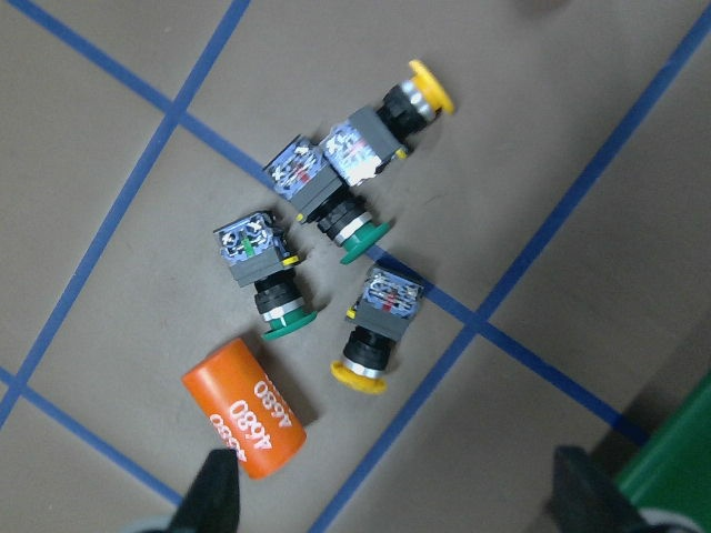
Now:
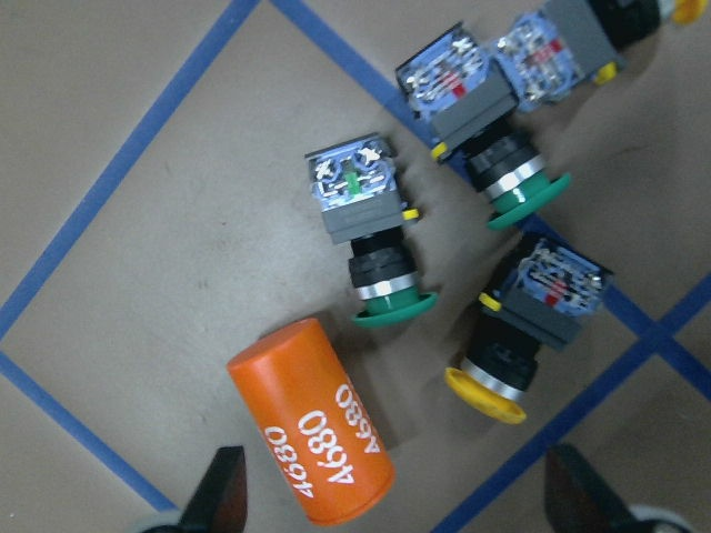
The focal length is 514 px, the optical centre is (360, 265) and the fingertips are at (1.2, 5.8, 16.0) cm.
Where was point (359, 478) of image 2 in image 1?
[276, 443]
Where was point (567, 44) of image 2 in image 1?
[367, 142]
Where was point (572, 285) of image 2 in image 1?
[398, 296]
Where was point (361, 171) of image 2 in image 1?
[252, 237]
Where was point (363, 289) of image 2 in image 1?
[265, 314]
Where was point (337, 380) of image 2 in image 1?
[255, 378]
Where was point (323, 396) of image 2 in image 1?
[244, 390]
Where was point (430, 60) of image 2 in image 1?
[284, 161]
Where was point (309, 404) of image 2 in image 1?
[235, 396]
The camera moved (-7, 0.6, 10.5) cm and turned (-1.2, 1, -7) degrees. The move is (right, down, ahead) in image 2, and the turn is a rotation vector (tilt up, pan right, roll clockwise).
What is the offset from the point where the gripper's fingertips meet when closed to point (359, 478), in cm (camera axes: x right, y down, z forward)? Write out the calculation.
Same point in image 1: (276, 443)
Lens distortion: small
Without the rotation = (276, 443) rotated by (1.2, -1, 7) degrees = (247, 420)
Shift in x = 247 - 359 = -112 px
Pixels from centre = 247 - 360 = -113 px
Depth = (focal length * move right - pixels from centre * move ahead) / shift = (514 * (-7) - (-113) * 10.5) / (-112) = (-3598 - (-1186.5)) / (-112) = -2411.5 / (-112) = 21.5 cm
Right of the camera = (x - centre x) * depth / focal length = (359 - 360) * 21.5 / 514 = 0.0 cm
Down from the camera = (y - centre y) * depth / focal length = (478 - 265) * 21.5 / 514 = 8.9 cm
From the fingertips = (right, down, depth) - fingertips = (0.0, 8.9, 21.5) - (1.2, 5.8, 16.0) = (-1.2, 3.1, 5.5) cm
Would the fingertips close on that exact spot? no
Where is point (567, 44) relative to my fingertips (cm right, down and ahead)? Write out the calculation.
Same point in image 1: (367, 142)
Lens distortion: small
Without the rotation = (367, 142) rotated by (1.2, -1, 7) degrees = (374, 132)
Shift in x = 374 - 567 = -193 px
Pixels from centre = 374 - 360 = 14 px
Depth = (focal length * move right - pixels from centre * move ahead) / shift = (514 * (-7) - 14 * 10.5) / (-193) = (-3598 - 147) / (-193) = -3745 / (-193) = 19.4 cm
Right of the camera = (x - centre x) * depth / focal length = (567 - 360) * 19.4 / 514 = 7.8 cm
Down from the camera = (y - centre y) * depth / focal length = (44 - 265) * 19.4 / 514 = -8.3 cm
From the fingertips = (right, down, depth) - fingertips = (7.8, -8.3, 19.4) - (1.2, 5.8, 16.0) = (6.6, -14.1, 3.4) cm
Would the fingertips close on that exact spot? no
